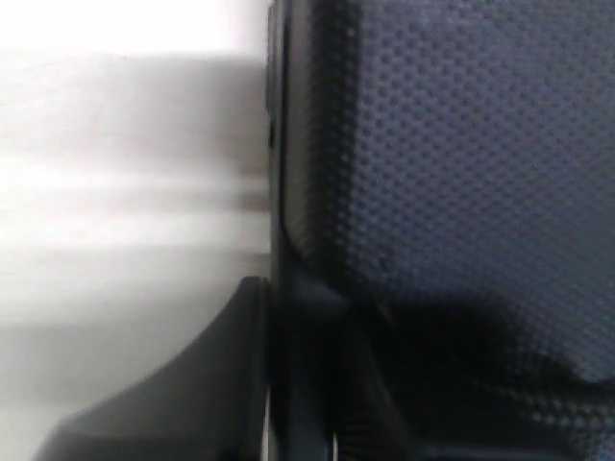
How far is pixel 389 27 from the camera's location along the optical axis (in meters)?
0.077

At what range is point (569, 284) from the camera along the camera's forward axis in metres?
0.088

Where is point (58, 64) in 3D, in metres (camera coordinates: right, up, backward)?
(-0.061, 0.036, -0.118)

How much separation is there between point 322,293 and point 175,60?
7.2cm

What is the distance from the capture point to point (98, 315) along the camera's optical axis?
131 mm

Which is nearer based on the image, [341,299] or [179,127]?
[341,299]

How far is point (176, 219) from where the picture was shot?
130 millimetres

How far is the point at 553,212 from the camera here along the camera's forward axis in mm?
85

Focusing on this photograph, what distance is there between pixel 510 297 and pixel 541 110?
0.033 metres

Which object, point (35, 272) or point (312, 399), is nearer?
point (312, 399)

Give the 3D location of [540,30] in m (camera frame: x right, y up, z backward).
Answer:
(0.038, 0.029, -0.078)

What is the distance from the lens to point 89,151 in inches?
4.83

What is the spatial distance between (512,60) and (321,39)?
3.2 cm

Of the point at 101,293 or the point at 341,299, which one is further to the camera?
the point at 101,293

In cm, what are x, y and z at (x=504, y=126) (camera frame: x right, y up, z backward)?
(3.4, 1.4, -8.1)

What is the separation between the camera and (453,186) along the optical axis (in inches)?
3.25

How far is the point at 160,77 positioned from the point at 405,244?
7.8cm

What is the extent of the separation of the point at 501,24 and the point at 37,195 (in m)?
0.113

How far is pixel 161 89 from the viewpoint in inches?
4.84

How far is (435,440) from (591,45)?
0.068m

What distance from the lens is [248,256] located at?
13.5cm
